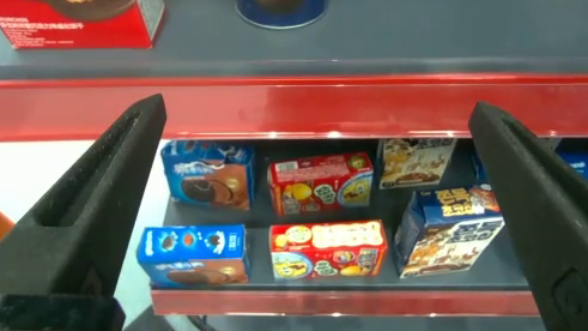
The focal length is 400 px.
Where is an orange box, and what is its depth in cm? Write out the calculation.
Location: (327, 250)
Edge pixels: (271, 252), (387, 246)
Size in the image = sqrt((387 - 271)^2 + (252 - 246)^2) = 116 px
Physical size: about 15.6 cm
Depth = focal length * physical size / size in the image = 400 * 15.6 / 116 = 53.8 cm
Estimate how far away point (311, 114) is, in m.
0.26
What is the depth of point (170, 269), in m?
0.54
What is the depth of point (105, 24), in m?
0.25
